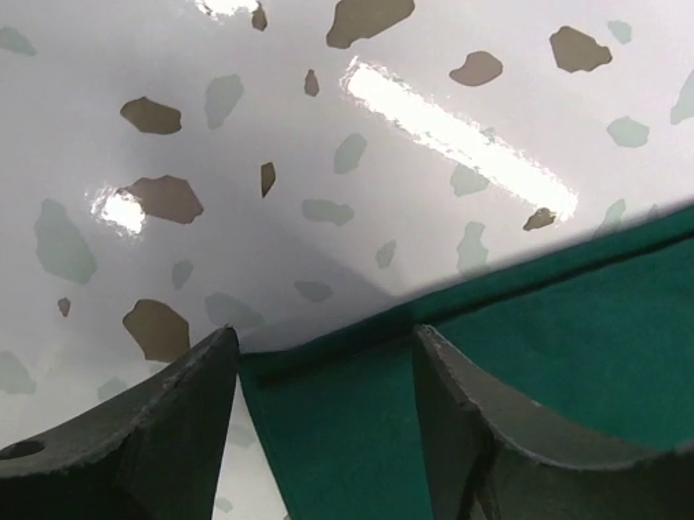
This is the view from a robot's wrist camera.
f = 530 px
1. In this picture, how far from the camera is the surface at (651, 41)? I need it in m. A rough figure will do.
about 0.14 meters
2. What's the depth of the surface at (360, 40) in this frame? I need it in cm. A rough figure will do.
about 13 centimeters
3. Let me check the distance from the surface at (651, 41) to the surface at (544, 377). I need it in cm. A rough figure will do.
about 11 centimeters
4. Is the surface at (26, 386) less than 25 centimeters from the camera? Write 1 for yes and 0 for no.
1
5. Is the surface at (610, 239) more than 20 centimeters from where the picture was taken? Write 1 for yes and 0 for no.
0
